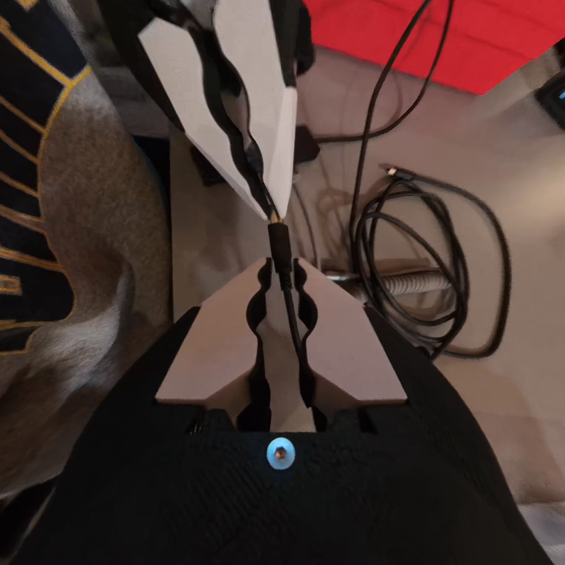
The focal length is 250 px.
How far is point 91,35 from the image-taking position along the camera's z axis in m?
0.194

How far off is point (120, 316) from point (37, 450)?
12.6 cm

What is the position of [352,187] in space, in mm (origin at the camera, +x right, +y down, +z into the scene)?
(67, -94, 241)

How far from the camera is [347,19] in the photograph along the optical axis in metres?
0.233

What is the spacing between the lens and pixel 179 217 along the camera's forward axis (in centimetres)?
19.0

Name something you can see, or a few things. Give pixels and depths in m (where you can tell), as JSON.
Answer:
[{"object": "beige table", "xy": [515, 210], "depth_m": 0.302}, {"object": "black hub", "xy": [307, 146], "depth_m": 0.221}, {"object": "red sheet", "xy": [435, 34], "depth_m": 0.245}, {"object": "grey coiled cable", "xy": [412, 285]}]

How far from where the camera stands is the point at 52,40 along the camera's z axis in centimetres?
16.1

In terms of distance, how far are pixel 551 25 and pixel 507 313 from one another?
0.283 metres

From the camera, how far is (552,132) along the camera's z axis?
0.357m

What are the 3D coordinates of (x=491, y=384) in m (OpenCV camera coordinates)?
(0.205, 0.100, 0.243)

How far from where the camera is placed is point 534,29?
241mm

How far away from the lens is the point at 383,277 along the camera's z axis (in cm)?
21.6

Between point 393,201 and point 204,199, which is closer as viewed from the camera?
point 204,199

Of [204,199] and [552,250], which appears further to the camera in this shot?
[552,250]

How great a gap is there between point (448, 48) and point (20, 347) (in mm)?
477

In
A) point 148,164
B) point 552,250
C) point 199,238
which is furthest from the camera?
point 552,250

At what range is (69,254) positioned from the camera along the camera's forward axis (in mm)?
179

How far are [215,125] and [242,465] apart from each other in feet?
0.467
